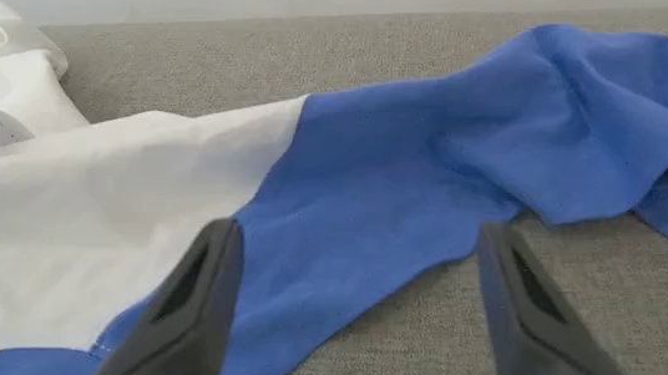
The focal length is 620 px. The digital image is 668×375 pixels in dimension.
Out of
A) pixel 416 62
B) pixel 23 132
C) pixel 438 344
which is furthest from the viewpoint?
pixel 416 62

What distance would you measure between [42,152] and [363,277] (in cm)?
12.3

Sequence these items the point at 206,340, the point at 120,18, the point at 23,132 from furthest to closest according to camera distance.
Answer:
1. the point at 120,18
2. the point at 23,132
3. the point at 206,340

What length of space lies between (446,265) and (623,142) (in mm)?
77

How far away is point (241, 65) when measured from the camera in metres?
0.340

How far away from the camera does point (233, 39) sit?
368 millimetres

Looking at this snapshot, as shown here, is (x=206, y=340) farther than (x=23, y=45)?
No

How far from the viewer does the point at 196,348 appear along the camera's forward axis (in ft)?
0.274

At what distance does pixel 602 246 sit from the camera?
0.216 m

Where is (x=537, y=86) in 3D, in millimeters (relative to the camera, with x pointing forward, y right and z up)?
(231, 77, 39)

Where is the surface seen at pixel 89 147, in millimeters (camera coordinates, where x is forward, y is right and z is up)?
(222, -87, 14)

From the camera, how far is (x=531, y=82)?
0.230 metres

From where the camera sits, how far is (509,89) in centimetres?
22.8

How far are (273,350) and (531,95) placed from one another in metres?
0.133

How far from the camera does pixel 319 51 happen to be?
345mm

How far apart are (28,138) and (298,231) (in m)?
0.124

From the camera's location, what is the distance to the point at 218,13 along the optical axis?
0.529 metres

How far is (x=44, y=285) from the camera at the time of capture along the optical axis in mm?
211

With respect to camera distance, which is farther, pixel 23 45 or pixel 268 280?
pixel 23 45

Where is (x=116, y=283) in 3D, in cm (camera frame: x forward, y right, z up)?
(20.9, -7.2, -3.2)

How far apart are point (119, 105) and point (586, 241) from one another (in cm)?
22.9

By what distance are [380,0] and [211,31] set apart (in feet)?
0.591

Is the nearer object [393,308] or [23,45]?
[393,308]
